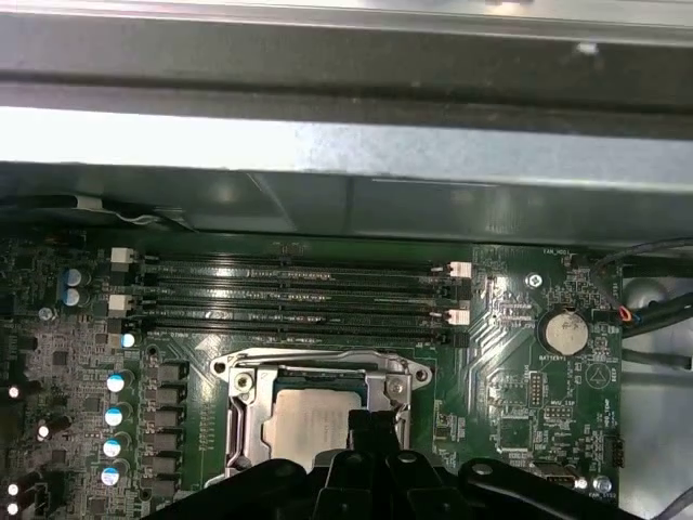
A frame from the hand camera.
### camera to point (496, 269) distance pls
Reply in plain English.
The depth of point (496, 269) is 0.204 m.

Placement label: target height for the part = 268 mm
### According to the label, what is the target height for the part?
268 mm

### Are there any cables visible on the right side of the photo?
Yes, there are dark cables on the right side.

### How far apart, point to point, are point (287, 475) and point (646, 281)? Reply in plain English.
Point (287, 475) and point (646, 281) sit about 0.210 m from each other.

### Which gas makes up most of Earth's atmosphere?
Nitrogen

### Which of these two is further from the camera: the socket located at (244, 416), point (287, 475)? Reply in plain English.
Comparing the socket located at (244, 416) with point (287, 475), the object at greater depth is the socket located at (244, 416).

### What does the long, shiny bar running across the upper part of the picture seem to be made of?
Metal

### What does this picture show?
A green circuit board with a processor, memory slots and a round coin battery sits inside a metal case, with a black gripper at the bottom edge.

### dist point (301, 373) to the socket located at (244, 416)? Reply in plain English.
The socket located at (244, 416) lies at a distance from point (301, 373) of about 0.032 m.

